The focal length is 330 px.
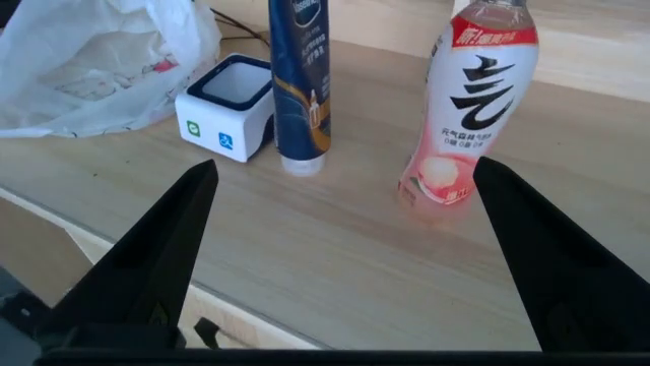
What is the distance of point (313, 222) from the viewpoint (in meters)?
0.318

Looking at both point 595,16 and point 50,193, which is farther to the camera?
point 595,16

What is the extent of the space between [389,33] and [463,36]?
16.31 inches

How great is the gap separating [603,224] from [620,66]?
27.0 centimetres

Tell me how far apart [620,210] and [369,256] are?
258 millimetres

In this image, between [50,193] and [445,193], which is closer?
[445,193]

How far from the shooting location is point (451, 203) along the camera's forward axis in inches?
10.60

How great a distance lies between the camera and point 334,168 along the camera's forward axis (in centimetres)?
36.7

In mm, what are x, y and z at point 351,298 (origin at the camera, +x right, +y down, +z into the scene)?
(25, 90, 268)

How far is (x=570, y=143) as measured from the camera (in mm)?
396

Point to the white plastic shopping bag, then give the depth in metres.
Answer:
(96, 61), 0.543 metres

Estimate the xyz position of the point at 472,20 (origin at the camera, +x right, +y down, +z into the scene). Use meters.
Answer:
(0.086, -0.094, 0.189)

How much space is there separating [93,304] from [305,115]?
245 millimetres

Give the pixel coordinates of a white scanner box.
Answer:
[228, 123]

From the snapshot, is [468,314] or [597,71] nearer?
[468,314]

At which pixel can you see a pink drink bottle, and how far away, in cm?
(469,112), 20.7 cm

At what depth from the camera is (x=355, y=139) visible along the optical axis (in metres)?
0.402

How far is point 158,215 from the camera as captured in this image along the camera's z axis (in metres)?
0.089

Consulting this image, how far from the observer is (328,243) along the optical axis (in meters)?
0.302

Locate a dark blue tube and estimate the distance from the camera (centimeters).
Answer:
[303,86], 27.4 centimeters

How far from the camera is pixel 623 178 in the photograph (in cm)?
35.8
